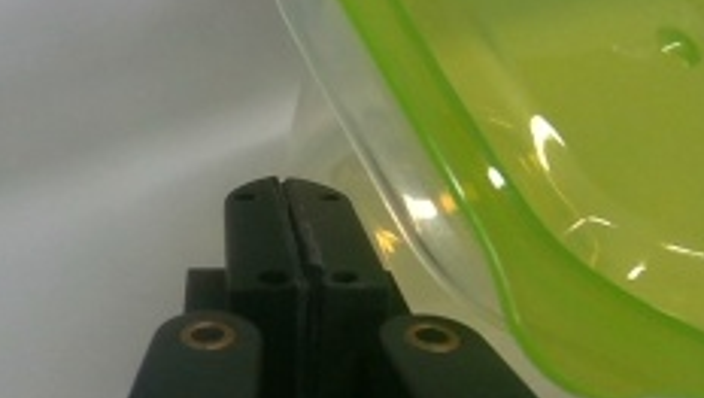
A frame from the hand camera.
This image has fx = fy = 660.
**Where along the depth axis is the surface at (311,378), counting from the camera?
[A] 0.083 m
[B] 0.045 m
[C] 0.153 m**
[A] 0.083 m

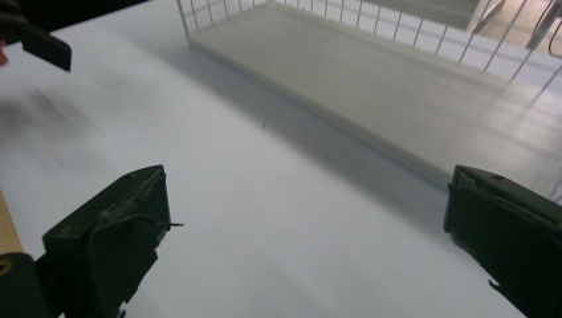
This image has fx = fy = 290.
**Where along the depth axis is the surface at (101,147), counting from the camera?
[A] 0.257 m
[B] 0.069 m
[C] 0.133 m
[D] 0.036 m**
[A] 0.257 m

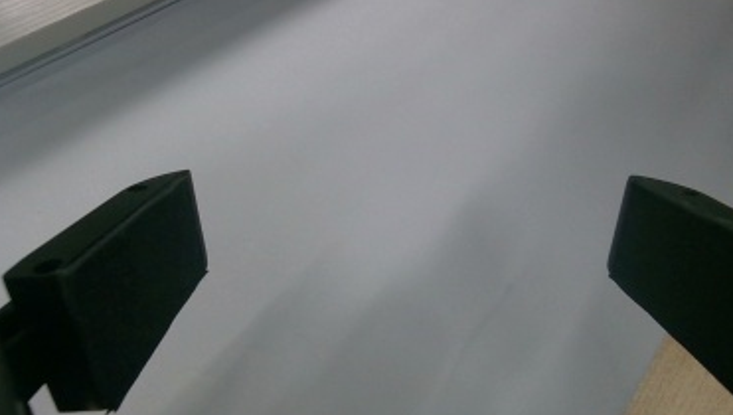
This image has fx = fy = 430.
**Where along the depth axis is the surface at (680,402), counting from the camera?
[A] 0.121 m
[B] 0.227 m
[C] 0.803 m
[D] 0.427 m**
[A] 0.121 m

